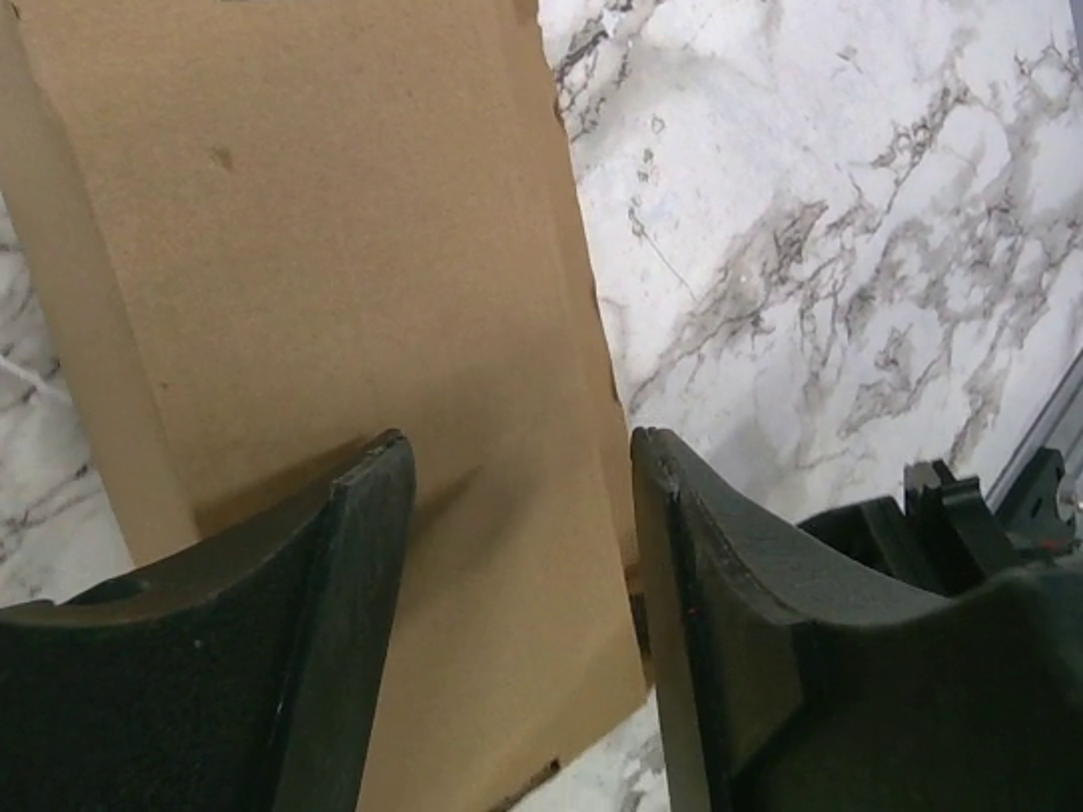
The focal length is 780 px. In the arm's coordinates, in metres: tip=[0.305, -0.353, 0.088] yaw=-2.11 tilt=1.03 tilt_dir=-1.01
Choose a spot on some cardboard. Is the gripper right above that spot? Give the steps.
Cardboard: pixel (288, 188)
Going straight down, the gripper lands at: (474, 436)
Gap right in the picture ≈ -0.039 m
Gap up in the picture ≈ 0.046 m
Picture right, in the arm's axes = (cos(yaw), sin(yaw)) = (cos(-2.11), sin(-2.11)) = (-0.513, -0.858)
Picture up, in the arm's axes = (-sin(yaw), cos(yaw)) = (0.858, -0.513)
Move = gap right · picture right + gap up · picture up = -0.039 · (-0.513, -0.858) + 0.046 · (0.858, -0.513) = (0.059, 0.010) m
Goal = tip + move = (0.305, -0.353) + (0.059, 0.010) = (0.364, -0.343) m
Length of the move = √(0.059² + 0.010²) = 0.060 m
Lined up (within 0.02 m)? 0.060 ≥ 0.02, so no
